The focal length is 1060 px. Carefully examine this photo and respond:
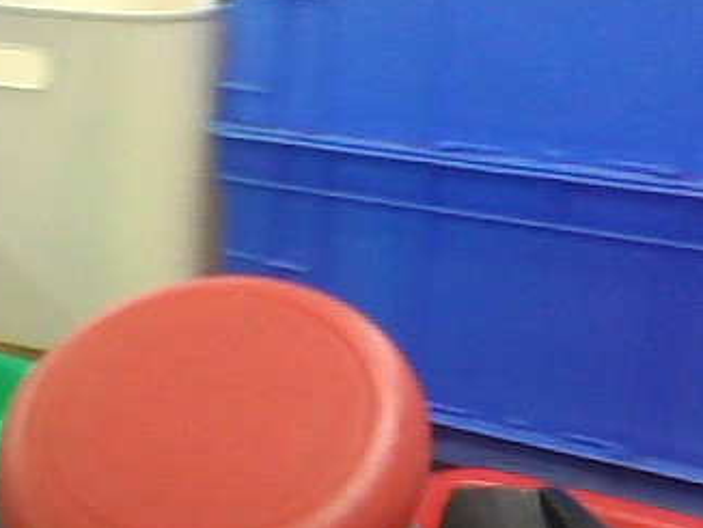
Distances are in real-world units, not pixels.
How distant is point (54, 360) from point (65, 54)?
0.556m

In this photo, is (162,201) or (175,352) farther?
(162,201)

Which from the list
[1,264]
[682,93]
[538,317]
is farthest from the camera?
[1,264]

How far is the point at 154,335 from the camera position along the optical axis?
9.4 centimetres

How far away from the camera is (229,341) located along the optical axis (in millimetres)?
93

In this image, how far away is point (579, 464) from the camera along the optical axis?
608mm

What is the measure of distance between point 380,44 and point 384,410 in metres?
0.515

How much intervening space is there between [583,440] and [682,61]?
21.3 cm

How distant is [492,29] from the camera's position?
56.2 centimetres

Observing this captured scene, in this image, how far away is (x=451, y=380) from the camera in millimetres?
630

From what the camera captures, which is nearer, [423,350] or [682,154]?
[682,154]

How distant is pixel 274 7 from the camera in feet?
1.959

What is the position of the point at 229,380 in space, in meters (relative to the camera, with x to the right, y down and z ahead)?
(-0.010, 0.010, 0.089)

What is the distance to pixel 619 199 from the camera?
1.838 ft

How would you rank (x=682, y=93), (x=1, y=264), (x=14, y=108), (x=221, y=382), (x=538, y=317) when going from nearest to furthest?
(x=221, y=382), (x=682, y=93), (x=538, y=317), (x=14, y=108), (x=1, y=264)

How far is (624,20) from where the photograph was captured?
540 millimetres

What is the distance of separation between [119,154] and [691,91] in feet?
1.044

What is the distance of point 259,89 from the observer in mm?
618

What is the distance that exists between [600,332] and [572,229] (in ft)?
0.197

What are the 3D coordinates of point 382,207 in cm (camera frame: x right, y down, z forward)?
(1.8, -3.2, 61.0)

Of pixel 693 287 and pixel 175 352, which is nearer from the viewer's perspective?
pixel 175 352

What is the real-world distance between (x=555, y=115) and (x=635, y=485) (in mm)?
205

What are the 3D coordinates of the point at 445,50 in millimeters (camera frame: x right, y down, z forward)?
(49, -113, 574)
